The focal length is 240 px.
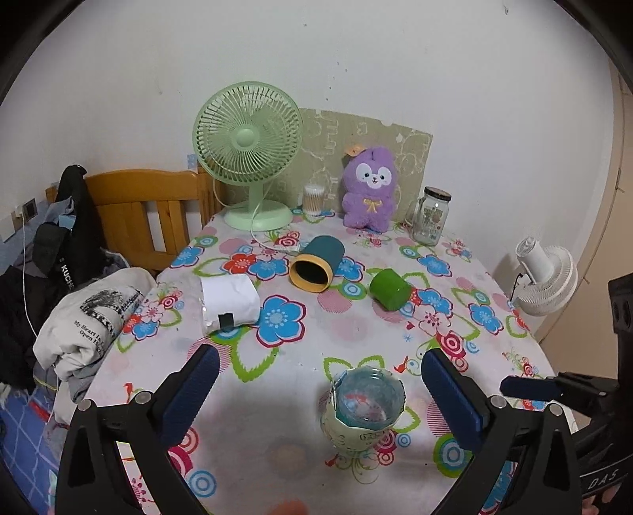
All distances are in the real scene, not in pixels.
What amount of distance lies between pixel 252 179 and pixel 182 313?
0.296 metres

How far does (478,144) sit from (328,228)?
0.542 metres

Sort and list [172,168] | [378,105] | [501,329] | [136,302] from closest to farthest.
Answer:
[501,329]
[136,302]
[378,105]
[172,168]

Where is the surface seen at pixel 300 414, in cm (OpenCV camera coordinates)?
(-1.9, 14.1, 22.0)

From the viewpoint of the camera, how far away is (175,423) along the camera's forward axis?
0.064m

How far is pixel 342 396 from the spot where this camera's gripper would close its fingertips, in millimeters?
77

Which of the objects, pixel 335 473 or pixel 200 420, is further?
pixel 200 420

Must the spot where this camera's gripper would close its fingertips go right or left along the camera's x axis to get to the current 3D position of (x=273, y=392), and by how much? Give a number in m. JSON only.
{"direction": "left", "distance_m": 0.048}

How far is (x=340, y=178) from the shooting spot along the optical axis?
0.634 m

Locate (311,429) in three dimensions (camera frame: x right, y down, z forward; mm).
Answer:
(-7, 151, 208)

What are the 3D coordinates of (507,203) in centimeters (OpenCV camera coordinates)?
(66.9, -25.7, 64.3)

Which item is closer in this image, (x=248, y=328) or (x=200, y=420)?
(x=200, y=420)

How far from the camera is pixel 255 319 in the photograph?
0.963 ft

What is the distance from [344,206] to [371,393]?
0.503 m

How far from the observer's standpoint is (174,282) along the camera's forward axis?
0.359 meters

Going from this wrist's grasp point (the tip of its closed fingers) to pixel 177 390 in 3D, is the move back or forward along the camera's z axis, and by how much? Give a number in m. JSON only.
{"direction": "back", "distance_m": 0.060}

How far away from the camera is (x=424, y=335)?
1.075 feet

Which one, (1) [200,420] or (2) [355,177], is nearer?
(1) [200,420]

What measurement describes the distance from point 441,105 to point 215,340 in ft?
2.480

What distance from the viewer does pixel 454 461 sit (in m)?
0.173

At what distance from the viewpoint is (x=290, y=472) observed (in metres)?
0.168

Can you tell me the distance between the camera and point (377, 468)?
17.5 centimetres

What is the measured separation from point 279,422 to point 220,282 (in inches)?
6.72

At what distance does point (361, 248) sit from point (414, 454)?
41.2 centimetres

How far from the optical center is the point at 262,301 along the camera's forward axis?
35.3cm

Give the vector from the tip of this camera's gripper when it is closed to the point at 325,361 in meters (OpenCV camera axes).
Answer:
(0.008, 0.067, 0.149)

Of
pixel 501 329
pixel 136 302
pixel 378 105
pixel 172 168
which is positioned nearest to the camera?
pixel 501 329
